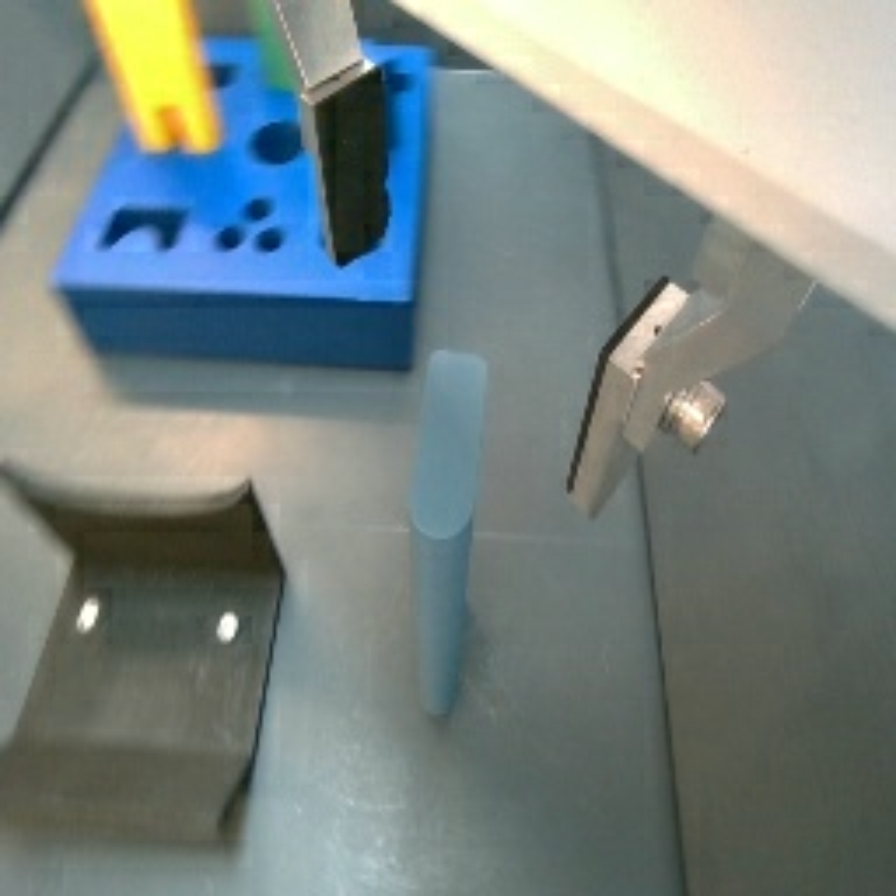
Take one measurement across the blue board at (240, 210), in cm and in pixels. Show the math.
Real size ≈ 23.1 cm
Edge pixels: (231, 355), (251, 40)
Apparent size = √((251 − 231)² + (355 − 40)²) = 316 px
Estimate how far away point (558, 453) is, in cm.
34.7
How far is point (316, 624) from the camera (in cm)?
29.8
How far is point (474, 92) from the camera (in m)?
0.520
